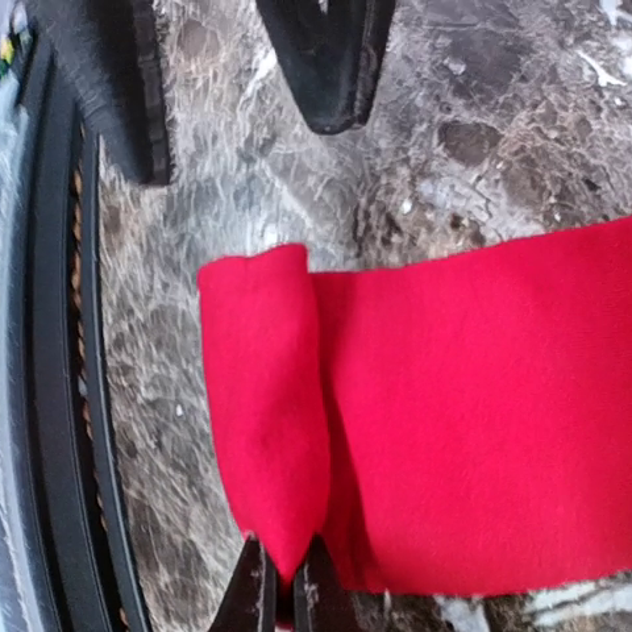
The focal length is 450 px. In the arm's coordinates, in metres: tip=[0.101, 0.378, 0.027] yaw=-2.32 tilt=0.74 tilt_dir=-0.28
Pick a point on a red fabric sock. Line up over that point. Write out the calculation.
Red fabric sock: pixel (493, 420)
Going straight down, the gripper lands at: (327, 453)
Gap right in the picture ≈ 0.036 m
Gap up in the picture ≈ 0.010 m
Picture right, in the arm's axes = (cos(yaw), sin(yaw)) = (cos(-2.32), sin(-2.32)) = (-0.681, -0.732)
Picture up, in the arm's axes = (-sin(yaw), cos(yaw)) = (0.732, -0.681)
Move = gap right × picture right + gap up × picture up = 0.036 × (-0.681, -0.732) + 0.010 × (0.732, -0.681) = (-0.017, -0.033) m
New position = tip + move = (0.101, 0.378) + (-0.017, -0.033) = (0.084, 0.345) m
Distance to move = √((-0.017)² + (-0.033)²) = 0.037 m
Already lined up (within 0.02 m)? 0.037 ≥ 0.02, so no
